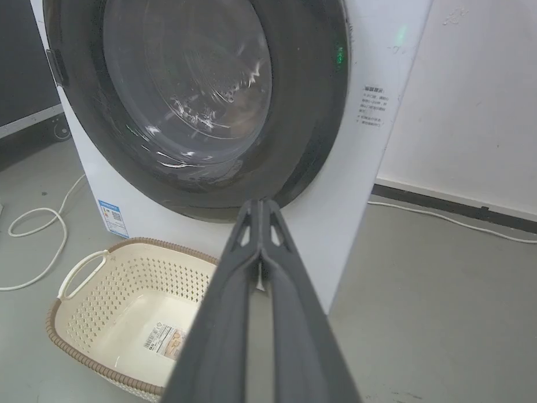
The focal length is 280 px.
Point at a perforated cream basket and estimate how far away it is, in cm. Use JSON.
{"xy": [119, 321], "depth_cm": 59.4}
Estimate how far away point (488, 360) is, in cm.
54.3
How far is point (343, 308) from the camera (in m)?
0.643
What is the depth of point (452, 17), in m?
0.658
